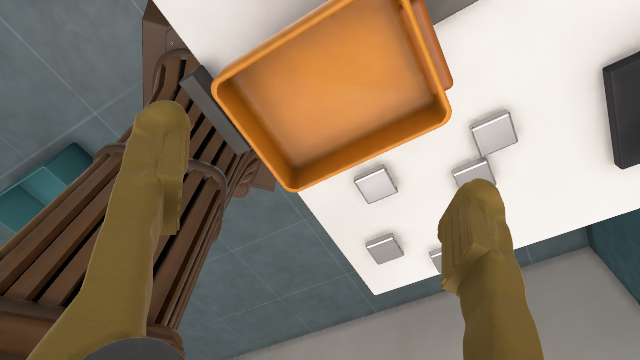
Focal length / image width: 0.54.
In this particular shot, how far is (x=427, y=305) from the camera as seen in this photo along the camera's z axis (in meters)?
1.770

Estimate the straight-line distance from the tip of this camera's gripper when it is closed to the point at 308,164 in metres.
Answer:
0.148

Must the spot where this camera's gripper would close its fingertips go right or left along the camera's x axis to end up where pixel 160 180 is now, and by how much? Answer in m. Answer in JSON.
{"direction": "left", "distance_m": 0.044}

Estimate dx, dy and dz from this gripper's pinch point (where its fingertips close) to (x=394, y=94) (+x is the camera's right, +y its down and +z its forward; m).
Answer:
(0.052, -0.058, 0.117)

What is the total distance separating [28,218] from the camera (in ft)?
4.702

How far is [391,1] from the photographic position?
21.8cm

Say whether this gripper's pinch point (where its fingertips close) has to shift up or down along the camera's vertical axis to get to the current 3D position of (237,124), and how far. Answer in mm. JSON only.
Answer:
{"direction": "up", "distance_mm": 34}

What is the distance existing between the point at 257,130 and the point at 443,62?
0.133 meters

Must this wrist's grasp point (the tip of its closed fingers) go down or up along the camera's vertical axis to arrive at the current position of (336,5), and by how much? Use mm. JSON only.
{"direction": "up", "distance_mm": 93}

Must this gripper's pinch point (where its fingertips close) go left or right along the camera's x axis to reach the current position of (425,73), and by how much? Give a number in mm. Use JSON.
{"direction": "right", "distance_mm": 63}

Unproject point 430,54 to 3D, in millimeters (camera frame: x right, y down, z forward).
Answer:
(65, -74, 207)

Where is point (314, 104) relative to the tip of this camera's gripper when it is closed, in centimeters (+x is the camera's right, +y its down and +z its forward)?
(-0.6, -5.3, 12.2)

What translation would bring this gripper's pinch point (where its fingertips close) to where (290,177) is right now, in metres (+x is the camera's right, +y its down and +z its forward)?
(-0.025, 0.001, 0.138)

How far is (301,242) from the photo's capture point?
1610 mm

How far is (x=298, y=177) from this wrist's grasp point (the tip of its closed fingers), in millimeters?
142

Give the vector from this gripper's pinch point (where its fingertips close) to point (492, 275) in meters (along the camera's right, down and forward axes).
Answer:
(0.046, 0.030, -0.038)

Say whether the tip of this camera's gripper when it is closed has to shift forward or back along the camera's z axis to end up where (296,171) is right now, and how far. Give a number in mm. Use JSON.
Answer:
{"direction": "forward", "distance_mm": 148}

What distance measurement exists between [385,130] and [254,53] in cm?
10.8

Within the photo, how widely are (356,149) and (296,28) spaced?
0.097m

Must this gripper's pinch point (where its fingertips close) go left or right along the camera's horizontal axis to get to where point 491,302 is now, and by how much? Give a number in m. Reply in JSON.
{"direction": "right", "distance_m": 0.042}
